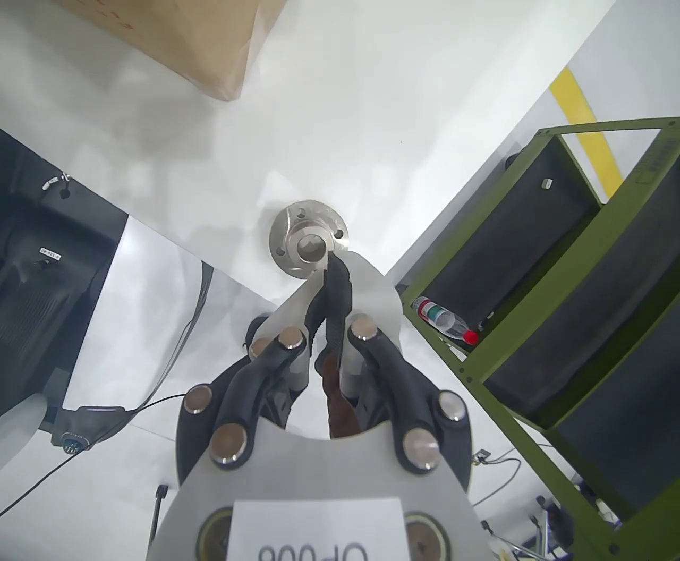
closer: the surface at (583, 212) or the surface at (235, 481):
surface at (235, 481)
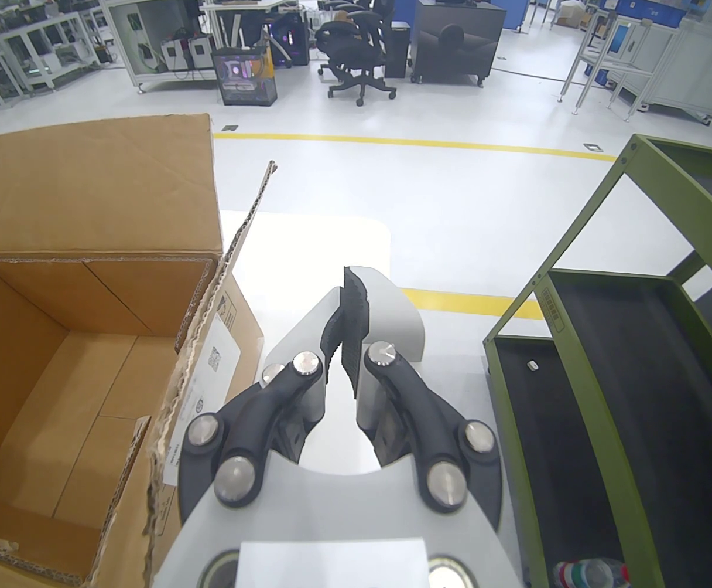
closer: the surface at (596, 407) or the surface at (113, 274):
surface at (113, 274)
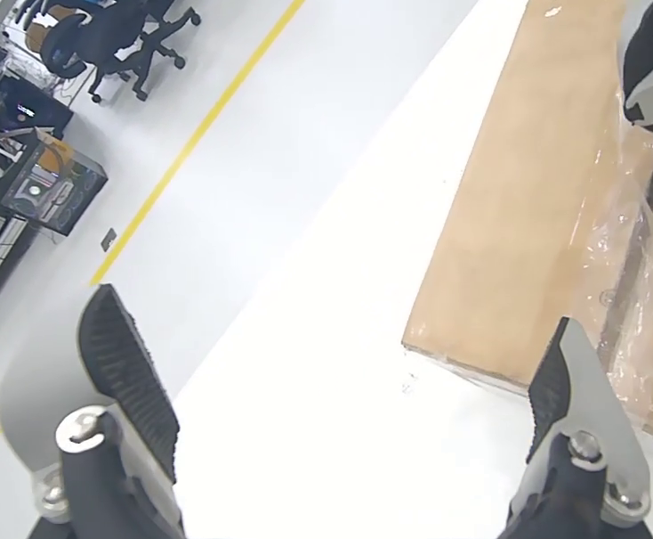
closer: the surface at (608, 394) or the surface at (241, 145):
surface at (608, 394)
